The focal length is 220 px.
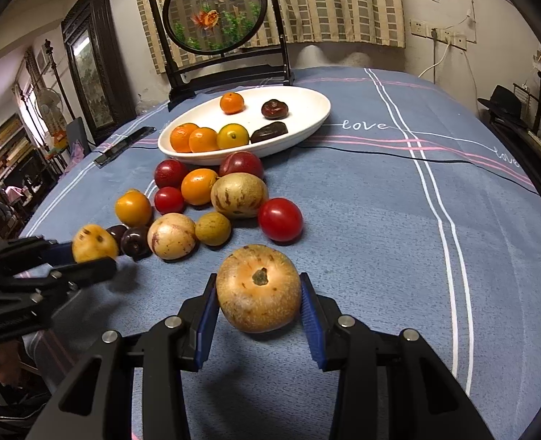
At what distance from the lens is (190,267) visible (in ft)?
0.515

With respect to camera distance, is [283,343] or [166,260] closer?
[283,343]

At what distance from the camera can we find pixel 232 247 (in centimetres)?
16.4

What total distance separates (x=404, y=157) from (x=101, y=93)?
1892 millimetres

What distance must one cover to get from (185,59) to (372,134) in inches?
50.32

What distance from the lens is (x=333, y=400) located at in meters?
0.082

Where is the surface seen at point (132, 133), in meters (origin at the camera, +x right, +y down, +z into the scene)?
(-0.332, -0.212, 0.439)

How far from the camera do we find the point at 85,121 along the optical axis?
135.3 centimetres

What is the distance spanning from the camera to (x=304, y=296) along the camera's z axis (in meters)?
0.100

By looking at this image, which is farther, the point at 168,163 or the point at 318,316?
the point at 168,163

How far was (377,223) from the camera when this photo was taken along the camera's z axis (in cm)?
15.6

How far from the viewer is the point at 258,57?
3.241 ft

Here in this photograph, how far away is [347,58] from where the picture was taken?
34.00 inches

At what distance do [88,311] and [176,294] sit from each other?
0.094 m

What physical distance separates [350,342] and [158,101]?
1769mm

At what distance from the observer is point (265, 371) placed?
0.100 m

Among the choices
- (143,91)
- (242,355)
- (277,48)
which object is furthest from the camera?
(143,91)

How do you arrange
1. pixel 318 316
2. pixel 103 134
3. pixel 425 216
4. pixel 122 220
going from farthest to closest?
pixel 103 134 > pixel 122 220 > pixel 425 216 > pixel 318 316

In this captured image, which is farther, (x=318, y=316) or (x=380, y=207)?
(x=380, y=207)

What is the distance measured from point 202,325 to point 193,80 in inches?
26.89

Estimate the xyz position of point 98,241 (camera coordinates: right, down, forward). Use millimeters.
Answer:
(-124, 15, 126)

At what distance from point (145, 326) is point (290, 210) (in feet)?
0.432

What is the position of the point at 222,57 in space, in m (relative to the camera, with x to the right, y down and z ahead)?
(-0.126, -0.444, 0.480)
